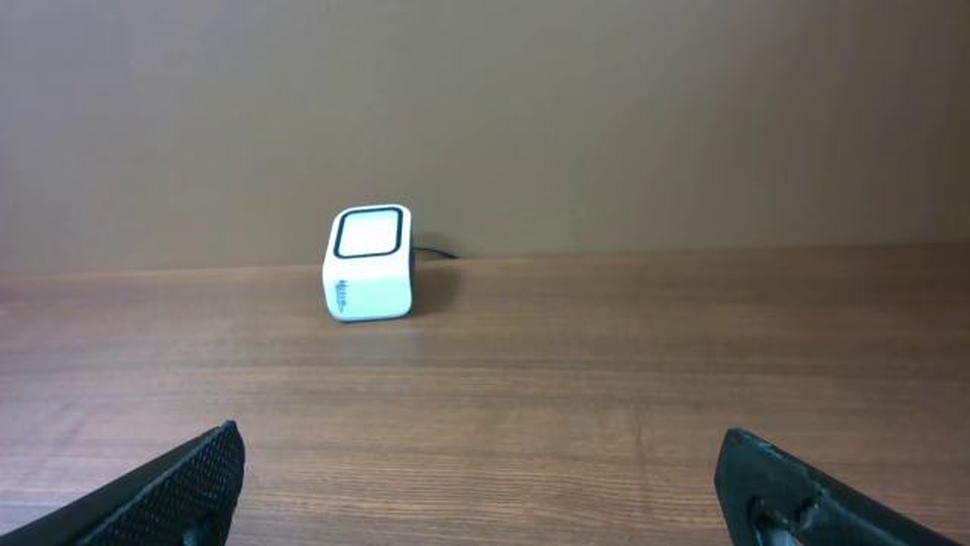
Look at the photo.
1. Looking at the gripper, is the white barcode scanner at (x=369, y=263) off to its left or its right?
left
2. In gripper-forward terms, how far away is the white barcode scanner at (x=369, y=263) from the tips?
approximately 390 millimeters
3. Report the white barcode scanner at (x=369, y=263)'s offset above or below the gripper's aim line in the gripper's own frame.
down: 131 millimeters
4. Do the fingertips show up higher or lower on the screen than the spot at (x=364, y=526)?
higher
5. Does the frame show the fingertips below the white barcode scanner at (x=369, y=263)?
yes
